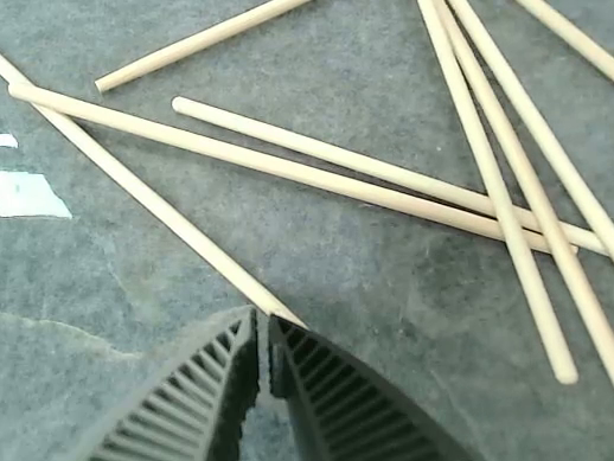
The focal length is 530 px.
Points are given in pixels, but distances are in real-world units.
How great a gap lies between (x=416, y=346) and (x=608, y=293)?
6.3 cm

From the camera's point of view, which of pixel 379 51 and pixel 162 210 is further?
pixel 379 51

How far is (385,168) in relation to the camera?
0.18m

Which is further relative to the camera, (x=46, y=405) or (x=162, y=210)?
(x=162, y=210)

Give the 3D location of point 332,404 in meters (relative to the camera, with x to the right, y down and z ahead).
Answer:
(0.005, 0.031, 0.095)

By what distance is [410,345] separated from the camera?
0.525 ft

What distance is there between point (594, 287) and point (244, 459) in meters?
0.12

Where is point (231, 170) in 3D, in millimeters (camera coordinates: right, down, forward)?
(-25, -20, 181)

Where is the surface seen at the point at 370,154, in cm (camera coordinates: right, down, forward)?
(2.2, -2.6, 18.5)

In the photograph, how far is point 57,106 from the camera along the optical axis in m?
0.19

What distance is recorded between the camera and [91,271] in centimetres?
16.6

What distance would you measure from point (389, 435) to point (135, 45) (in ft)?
0.56

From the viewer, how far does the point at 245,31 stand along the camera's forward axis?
0.20 metres

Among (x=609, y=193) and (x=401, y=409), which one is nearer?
(x=401, y=409)

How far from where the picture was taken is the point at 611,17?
0.21 metres

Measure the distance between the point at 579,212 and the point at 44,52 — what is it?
0.645 feet

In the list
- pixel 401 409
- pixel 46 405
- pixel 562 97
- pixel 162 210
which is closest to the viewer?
pixel 401 409

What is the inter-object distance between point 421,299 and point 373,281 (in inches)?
0.61

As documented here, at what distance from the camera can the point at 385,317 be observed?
0.16 meters

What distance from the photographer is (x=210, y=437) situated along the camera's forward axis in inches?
3.32

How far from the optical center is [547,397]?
0.15 metres

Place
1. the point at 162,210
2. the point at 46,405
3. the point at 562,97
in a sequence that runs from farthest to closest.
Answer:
the point at 562,97 → the point at 162,210 → the point at 46,405

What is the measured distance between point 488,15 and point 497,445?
6.07 inches
